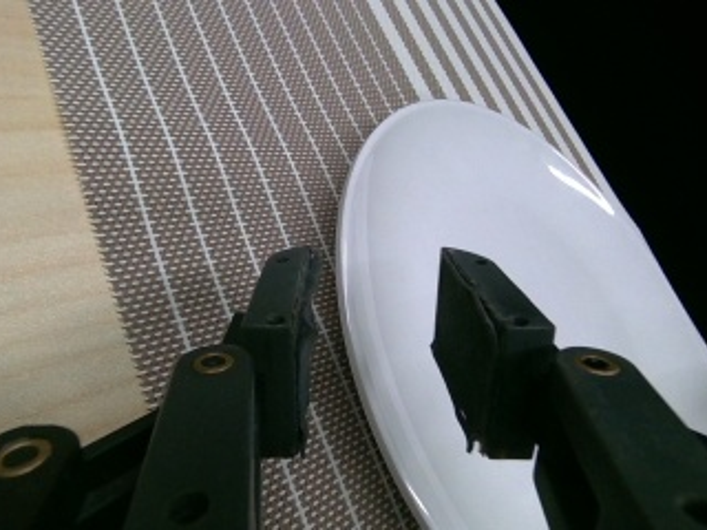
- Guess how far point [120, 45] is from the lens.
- around 0.139 m
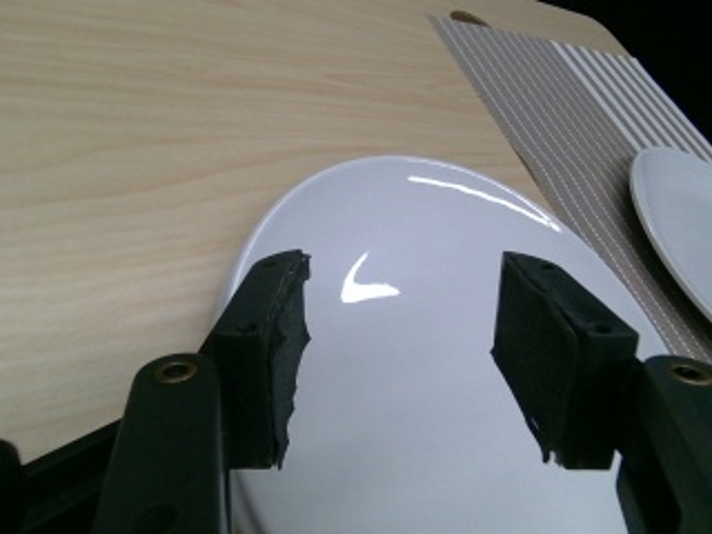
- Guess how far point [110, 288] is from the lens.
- around 0.158 m
